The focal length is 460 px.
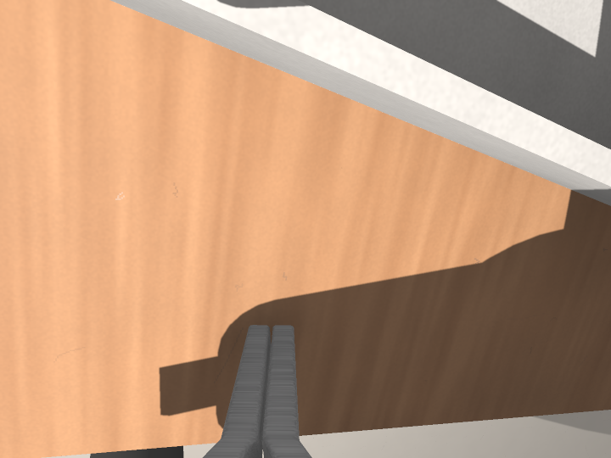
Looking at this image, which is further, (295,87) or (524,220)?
(524,220)

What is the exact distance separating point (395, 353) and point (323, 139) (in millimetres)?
61

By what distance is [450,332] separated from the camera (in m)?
0.125

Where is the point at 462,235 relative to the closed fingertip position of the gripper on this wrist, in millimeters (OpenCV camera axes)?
(47, -25, 8)

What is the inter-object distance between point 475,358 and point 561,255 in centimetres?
3.7

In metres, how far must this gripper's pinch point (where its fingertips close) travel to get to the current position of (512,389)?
0.081

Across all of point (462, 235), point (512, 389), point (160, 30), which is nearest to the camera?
point (160, 30)

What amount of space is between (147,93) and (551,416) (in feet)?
5.641

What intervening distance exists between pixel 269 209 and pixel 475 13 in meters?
0.058

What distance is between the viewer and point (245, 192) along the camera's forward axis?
0.096m

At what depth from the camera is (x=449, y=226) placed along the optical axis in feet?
0.371

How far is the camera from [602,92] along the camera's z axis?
0.108 metres

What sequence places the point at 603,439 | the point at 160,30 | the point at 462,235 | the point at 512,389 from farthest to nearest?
the point at 603,439, the point at 512,389, the point at 462,235, the point at 160,30

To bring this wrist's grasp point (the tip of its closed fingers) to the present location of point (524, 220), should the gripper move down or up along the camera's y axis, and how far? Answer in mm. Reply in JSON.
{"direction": "up", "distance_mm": 28}

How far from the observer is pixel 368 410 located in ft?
0.417

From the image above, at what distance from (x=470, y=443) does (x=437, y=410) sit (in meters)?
1.481

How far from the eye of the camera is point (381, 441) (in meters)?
1.300

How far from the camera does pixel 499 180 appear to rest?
0.369 ft

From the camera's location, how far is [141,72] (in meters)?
0.083

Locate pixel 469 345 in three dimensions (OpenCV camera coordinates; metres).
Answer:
(0.046, 0.033, 0.129)

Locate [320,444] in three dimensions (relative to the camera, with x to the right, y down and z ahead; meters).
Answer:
(0.040, 0.580, 1.241)

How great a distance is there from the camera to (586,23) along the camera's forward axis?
10.0 cm

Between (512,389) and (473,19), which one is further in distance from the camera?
(512,389)

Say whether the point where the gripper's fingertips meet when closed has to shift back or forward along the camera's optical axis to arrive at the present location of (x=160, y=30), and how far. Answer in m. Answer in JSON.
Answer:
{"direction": "back", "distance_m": 0.025}

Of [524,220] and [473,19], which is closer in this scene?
[473,19]

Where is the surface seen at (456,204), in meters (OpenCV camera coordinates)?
(0.037, -0.006, 0.112)
